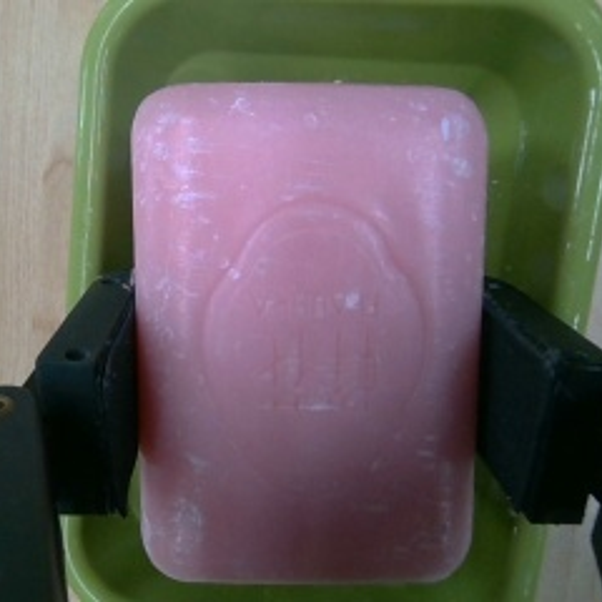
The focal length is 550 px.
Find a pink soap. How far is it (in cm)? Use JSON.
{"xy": [312, 181], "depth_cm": 6.7}
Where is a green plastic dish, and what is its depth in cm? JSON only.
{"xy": [530, 53], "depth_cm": 9.0}
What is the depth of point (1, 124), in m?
0.14
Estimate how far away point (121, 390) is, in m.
0.07
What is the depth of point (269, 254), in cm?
6.8
